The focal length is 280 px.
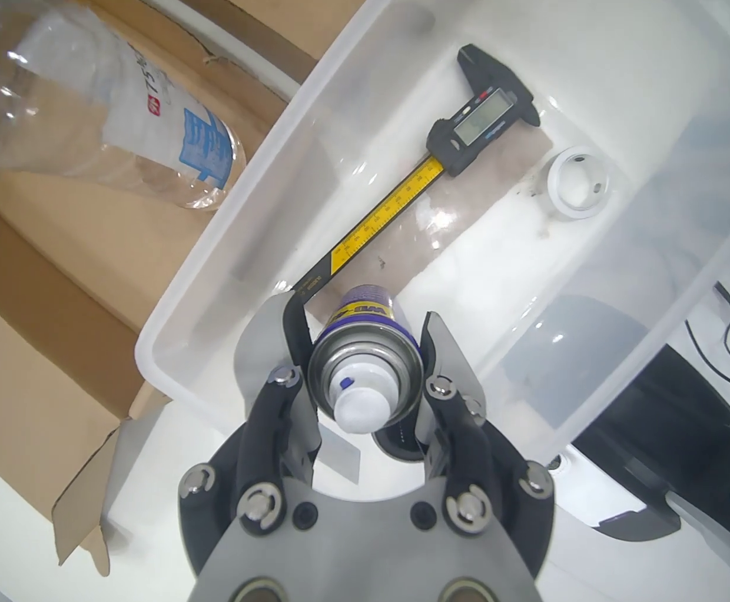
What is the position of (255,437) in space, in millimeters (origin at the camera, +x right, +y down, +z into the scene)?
(-31, 38, 75)

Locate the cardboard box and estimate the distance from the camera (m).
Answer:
(82, 240), 0.223 m

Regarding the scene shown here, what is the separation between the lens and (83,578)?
0.277 metres

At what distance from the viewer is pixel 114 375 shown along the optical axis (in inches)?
7.50

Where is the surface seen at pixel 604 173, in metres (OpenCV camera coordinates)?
(0.169, -0.091, 0.193)

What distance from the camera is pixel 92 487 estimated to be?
0.591 ft

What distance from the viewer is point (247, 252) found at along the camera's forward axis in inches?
6.26

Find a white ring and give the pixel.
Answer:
(576, 181)

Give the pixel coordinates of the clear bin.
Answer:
[229,217]

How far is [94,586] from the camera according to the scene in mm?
277

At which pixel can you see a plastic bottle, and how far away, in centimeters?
(110, 111), 10.6 centimeters

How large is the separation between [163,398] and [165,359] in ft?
0.249

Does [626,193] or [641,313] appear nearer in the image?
[641,313]

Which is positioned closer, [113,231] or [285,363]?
[285,363]

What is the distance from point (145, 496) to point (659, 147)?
0.542 meters

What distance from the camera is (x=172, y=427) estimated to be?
0.795ft

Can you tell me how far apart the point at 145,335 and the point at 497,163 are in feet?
0.798

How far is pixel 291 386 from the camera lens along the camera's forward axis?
3.69 inches

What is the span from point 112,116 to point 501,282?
0.239m

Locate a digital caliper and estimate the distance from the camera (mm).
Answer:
(463,152), 189 mm

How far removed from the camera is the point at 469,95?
0.654ft

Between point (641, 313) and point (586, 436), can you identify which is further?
point (586, 436)

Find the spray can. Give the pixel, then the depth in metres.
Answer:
(364, 370), 0.095 metres
